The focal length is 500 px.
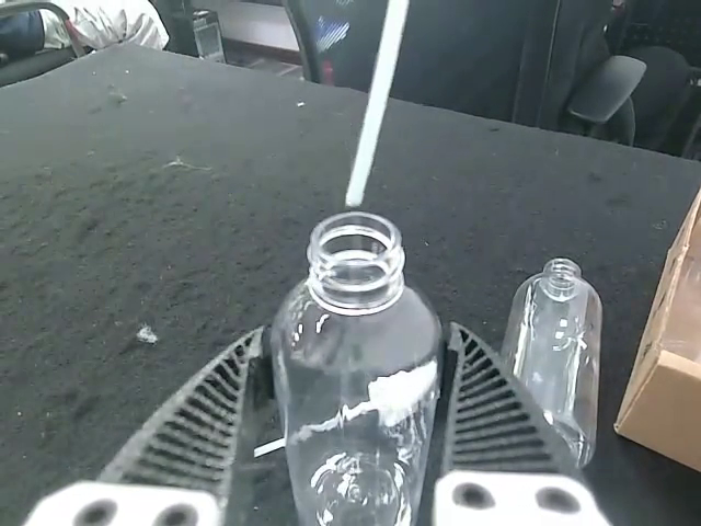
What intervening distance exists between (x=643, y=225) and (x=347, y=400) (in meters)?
0.314

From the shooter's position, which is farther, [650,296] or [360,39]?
[360,39]

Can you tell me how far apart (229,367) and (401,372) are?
4.0cm

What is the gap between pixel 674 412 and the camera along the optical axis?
200 millimetres

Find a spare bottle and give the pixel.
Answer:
(559, 351)

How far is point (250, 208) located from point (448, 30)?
1.853 ft

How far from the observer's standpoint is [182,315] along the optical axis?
0.307 m

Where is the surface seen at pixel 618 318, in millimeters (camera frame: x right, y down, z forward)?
(157, 35, 286)

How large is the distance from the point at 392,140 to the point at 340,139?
4.9 centimetres

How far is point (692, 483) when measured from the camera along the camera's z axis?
0.216 m

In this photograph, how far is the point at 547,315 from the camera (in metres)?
0.243

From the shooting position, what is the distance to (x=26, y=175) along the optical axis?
1.460 ft

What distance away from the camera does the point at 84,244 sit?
14.36 inches

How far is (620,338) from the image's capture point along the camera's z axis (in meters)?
0.276

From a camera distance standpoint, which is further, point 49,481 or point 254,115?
point 254,115

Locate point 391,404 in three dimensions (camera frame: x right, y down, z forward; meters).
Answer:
(0.011, 0.034, 0.116)

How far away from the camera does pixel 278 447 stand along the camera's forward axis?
23.9 centimetres

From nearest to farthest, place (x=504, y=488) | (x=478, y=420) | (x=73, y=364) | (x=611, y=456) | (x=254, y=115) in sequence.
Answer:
(x=504, y=488), (x=478, y=420), (x=611, y=456), (x=73, y=364), (x=254, y=115)
